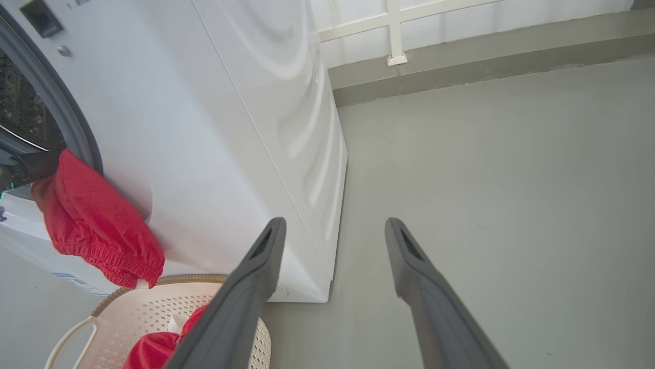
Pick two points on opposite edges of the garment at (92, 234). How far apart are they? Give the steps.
Actual size ≈ 8.4 cm
Opposite edges: (74, 255), (125, 200)
Size in pixels = √((125 - 74)² + (255 - 200)²) = 75 px
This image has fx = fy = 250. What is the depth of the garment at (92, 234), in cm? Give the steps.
Distance from the camera = focal length · actual size / size in pixels = 250 · 8.4 / 75 = 28.0 cm
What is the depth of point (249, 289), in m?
0.07
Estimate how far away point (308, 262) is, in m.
0.34
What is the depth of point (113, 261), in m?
0.28
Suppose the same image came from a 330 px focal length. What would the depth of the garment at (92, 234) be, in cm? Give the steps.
Distance from the camera = focal length · actual size / size in pixels = 330 · 8.4 / 75 = 37.0 cm
